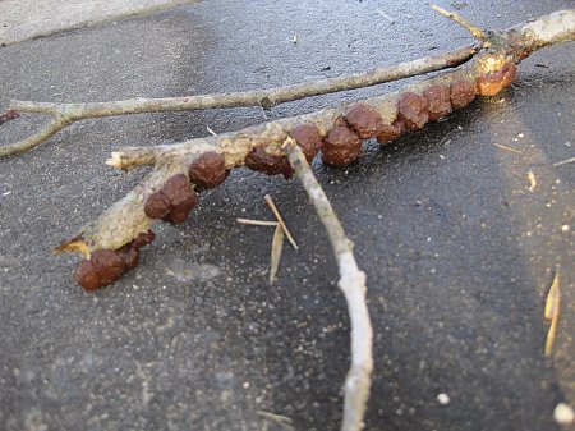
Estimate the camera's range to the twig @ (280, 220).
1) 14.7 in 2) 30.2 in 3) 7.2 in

1

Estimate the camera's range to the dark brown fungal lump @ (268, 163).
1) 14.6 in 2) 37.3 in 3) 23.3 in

1

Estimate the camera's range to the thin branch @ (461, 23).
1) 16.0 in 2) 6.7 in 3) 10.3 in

1

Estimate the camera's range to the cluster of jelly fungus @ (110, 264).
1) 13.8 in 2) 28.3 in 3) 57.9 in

1

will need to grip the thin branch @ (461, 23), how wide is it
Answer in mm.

3 mm

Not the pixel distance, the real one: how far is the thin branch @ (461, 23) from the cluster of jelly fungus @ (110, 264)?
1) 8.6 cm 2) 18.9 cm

2

